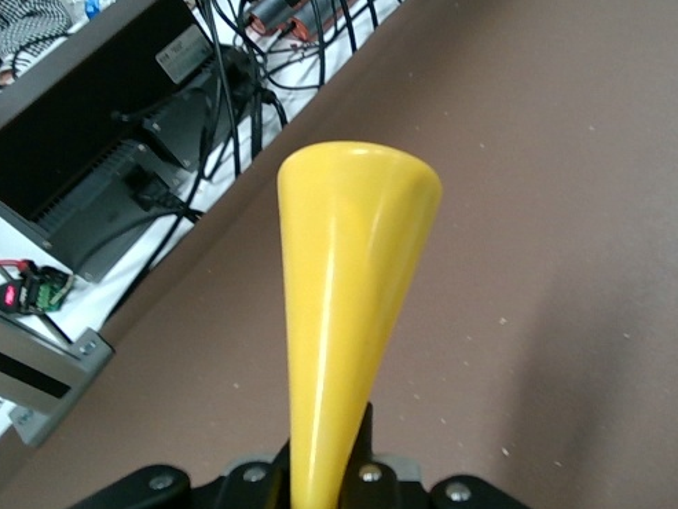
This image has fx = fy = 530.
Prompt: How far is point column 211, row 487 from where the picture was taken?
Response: 11.6cm.

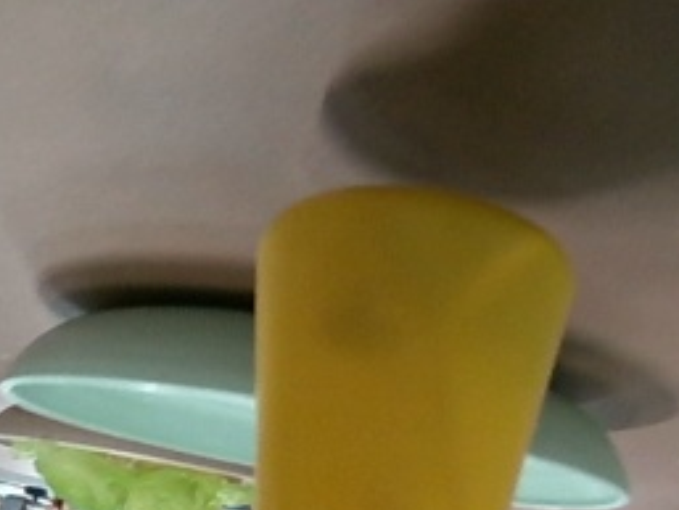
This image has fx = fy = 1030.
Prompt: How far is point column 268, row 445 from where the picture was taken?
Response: 12.3cm.

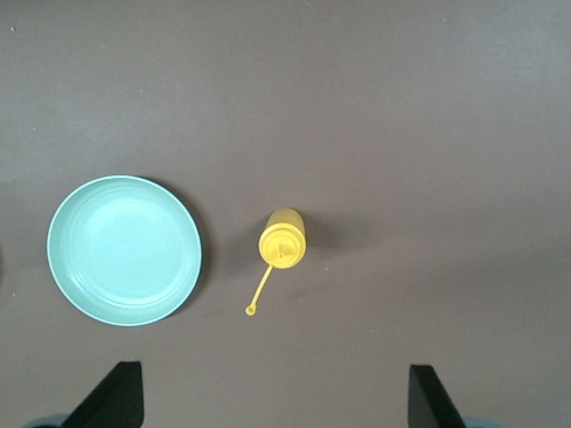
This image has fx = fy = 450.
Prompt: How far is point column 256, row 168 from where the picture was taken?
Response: 59.4cm.

